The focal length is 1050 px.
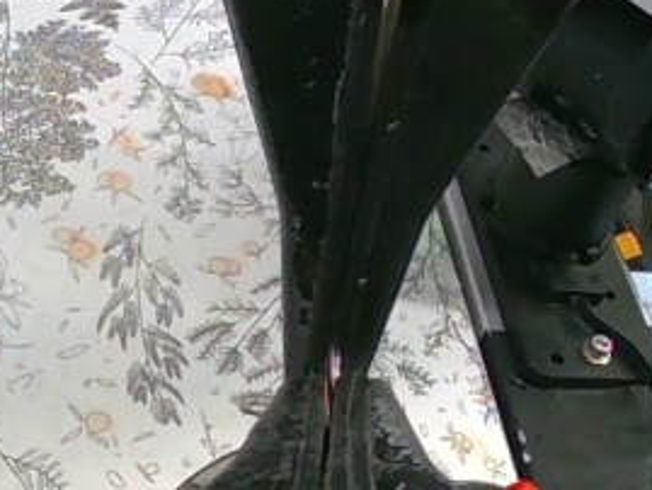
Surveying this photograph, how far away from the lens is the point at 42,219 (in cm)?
46.2

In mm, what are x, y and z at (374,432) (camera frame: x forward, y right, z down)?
(115, 6, 21)

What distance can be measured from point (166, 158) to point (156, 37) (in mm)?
98

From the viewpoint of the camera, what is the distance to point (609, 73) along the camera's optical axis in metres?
0.420

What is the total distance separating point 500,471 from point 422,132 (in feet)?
1.061

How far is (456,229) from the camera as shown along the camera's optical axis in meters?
0.519

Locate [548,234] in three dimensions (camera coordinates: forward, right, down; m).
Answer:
(0.496, 0.107, -0.005)

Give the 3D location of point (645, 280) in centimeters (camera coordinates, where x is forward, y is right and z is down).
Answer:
(52.7, 16.4, 1.8)

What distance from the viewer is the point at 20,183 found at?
47.4 centimetres

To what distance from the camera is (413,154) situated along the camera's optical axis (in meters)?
0.127

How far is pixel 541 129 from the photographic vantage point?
1.586 ft

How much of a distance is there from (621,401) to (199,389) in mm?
187

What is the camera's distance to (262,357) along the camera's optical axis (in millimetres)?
436

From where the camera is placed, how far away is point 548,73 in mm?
441

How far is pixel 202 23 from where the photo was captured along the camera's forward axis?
592 millimetres
